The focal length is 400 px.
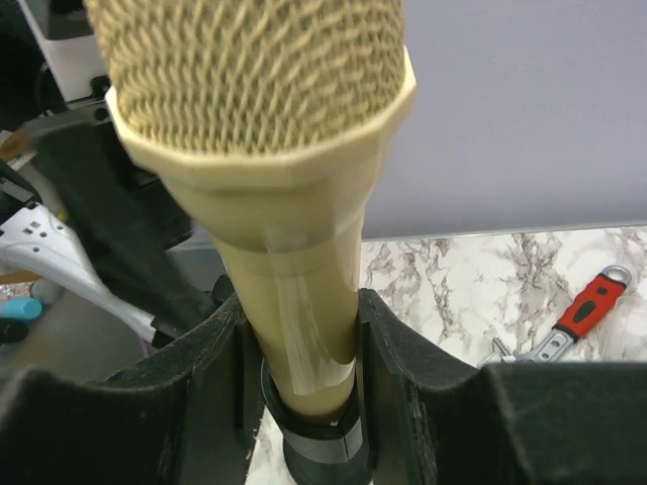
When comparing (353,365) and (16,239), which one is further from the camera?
(16,239)

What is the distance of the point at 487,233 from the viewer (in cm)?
62.1

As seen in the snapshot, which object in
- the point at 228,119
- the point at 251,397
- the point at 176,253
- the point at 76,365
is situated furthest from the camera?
the point at 176,253

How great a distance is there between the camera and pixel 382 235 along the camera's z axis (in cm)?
70.7

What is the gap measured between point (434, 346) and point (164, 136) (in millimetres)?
70

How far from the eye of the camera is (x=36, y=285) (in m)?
0.76

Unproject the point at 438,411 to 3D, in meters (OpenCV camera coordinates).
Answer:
(0.013, 0.020, 0.046)

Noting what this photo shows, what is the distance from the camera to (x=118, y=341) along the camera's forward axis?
63.6 cm

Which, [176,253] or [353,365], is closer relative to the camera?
[353,365]

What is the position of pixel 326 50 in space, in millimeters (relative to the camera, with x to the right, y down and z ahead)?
(0, -30, 60)

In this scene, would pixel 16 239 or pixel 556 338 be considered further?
pixel 556 338

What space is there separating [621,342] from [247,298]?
508 mm

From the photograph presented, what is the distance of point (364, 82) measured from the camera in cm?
6.7

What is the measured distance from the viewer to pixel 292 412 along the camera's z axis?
0.16 meters

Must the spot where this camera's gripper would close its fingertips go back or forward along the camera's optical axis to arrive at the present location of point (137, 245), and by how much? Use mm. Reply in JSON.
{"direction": "forward", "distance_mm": 24}

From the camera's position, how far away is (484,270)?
0.57m

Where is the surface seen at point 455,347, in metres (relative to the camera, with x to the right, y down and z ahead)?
(0.162, 0.128, 0.495)

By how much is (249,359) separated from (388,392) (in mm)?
51

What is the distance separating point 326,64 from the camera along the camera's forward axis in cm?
6.1

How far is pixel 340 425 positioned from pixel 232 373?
0.310 ft

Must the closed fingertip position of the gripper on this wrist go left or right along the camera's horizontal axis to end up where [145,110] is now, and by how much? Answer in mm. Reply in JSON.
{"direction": "left", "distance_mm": 25}

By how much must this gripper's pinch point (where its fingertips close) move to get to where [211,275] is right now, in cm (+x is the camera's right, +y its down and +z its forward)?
(-19.5, 3.4, 55.0)

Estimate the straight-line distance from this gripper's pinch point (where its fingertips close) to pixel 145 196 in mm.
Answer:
100

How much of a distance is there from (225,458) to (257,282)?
3.8cm

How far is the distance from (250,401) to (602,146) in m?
0.61

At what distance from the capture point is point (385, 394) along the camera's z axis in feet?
0.23

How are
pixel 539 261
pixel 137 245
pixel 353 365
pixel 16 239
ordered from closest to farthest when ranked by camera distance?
1. pixel 353 365
2. pixel 137 245
3. pixel 16 239
4. pixel 539 261
